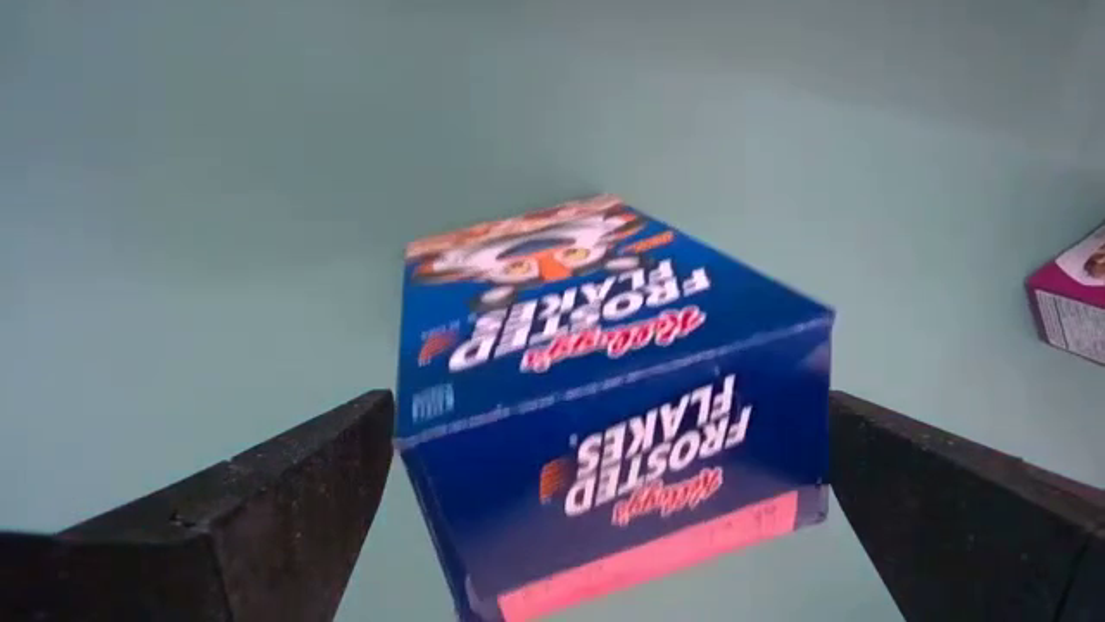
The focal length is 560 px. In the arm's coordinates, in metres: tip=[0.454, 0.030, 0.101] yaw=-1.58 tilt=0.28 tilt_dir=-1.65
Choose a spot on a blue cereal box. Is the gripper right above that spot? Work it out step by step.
Blue cereal box: pixel (612, 441)
Where the gripper would land: (608, 413)
Gap right in the picture ~ -0.007 m
Gap up in the picture ~ 0.009 m (as if seen from straight overhead; perspective puts the point's pixel below the landing spot)
Picture right, in the arm's axes = (cos(yaw), sin(yaw)) = (cos(-1.58), sin(-1.58)) = (-0.009, -1.000)
Picture up, in the arm's axes = (-sin(yaw), cos(yaw)) = (1.000, -0.009)
Move = gap right * picture right + gap up * picture up = -0.007 * (-0.009, -1.000) + 0.009 * (1.000, -0.009) = (0.009, 0.007) m
New position = tip + move = (0.454, 0.030) + (0.009, 0.007) = (0.463, 0.037) m
Length of the move = sqrt(0.009**2 + 0.007**2) = 0.011 m
Lined up (within 0.02 m)? 0.011 < 0.02, so yes
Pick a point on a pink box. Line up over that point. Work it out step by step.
Pink box: pixel (1064, 285)
Where the gripper would land: (608, 413)
Gap right in the picture ~ 0.245 m
Gap up in the picture ~ -0.019 m (as if seen from straight overhead; perspective puts the point's pixel above the landing spot)
Picture right, in the arm's axes = (cos(yaw), sin(yaw)) = (cos(-1.58), sin(-1.58)) = (-0.009, -1.000)
Picture up, in the arm's axes = (-sin(yaw), cos(yaw)) = (1.000, -0.009)
Move = gap right * picture right + gap up * picture up = 0.245 * (-0.009, -1.000) + (-0.019) * (1.000, -0.009) = (-0.021, -0.245) m
New position = tip + move = (0.454, 0.030) + (-0.021, -0.245) = (0.433, -0.215) m
Length of the move = sqrt((-0.021)**2 + (-0.245)**2) = 0.246 m
Already lined up (within 0.02 m)? 0.246 >= 0.02, so no
